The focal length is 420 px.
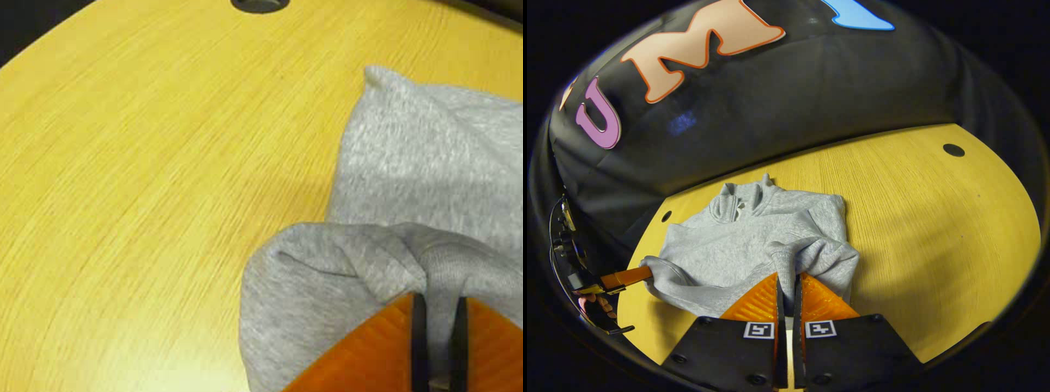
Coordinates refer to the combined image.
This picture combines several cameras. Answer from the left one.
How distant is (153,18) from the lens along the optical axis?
1.049 ft

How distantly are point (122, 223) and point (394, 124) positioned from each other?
0.167 metres

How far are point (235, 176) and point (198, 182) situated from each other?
0.022 meters

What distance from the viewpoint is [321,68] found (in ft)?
0.916

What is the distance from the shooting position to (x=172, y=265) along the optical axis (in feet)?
0.664

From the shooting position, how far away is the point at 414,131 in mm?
222

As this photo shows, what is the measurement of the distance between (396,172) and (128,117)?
0.173 m

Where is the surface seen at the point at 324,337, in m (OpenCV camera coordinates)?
(0.020, 0.063, 0.155)

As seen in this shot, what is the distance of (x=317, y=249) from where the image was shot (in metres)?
0.181

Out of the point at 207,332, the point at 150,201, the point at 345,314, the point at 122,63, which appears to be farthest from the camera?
the point at 122,63

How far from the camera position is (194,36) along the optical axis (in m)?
0.304

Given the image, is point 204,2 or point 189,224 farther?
point 204,2

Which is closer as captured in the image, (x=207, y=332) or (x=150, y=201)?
(x=207, y=332)

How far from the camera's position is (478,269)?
0.494 feet

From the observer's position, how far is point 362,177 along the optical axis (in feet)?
0.708

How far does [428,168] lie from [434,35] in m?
0.175

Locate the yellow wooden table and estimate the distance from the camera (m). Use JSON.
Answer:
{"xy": [113, 174], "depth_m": 0.233}

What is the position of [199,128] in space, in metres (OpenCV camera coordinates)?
(-0.039, -0.044, 0.250)
